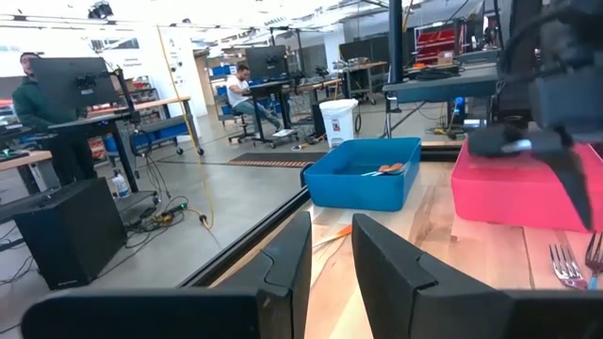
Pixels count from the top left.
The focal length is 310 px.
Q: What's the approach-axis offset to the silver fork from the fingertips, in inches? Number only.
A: 7.2
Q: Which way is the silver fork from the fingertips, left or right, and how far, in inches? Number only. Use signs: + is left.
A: -11.0
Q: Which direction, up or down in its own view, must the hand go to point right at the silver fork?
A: down
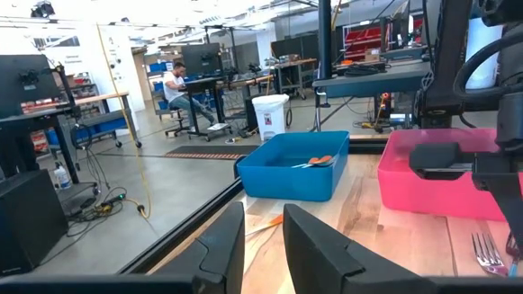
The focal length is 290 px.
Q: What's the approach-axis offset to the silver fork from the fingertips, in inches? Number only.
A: 7.2
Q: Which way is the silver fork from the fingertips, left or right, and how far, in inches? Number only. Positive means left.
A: -11.0
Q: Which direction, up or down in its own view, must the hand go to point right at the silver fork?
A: down
